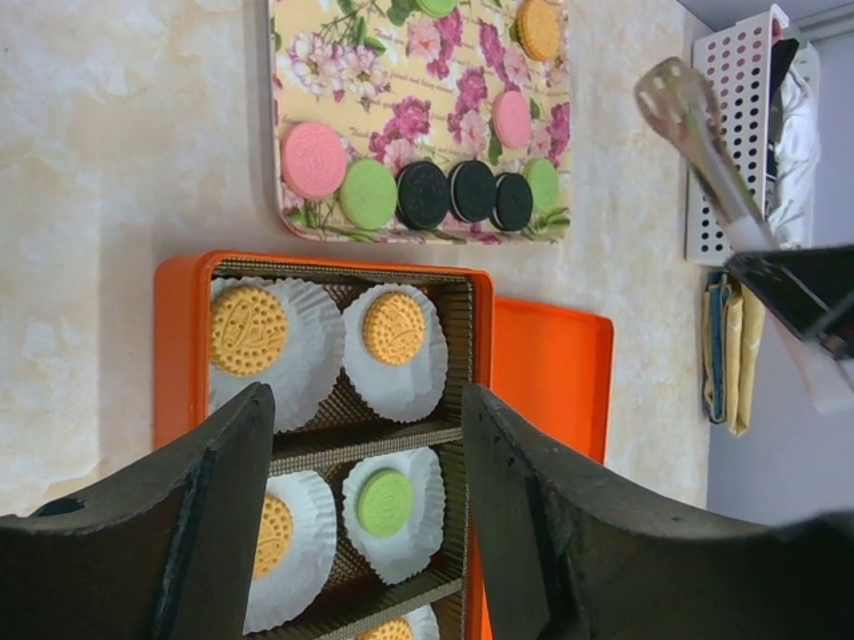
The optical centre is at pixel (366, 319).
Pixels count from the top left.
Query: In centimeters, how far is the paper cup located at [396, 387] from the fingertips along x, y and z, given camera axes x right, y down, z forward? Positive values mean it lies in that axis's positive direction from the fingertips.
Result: (2.1, 2.7, 24.5)
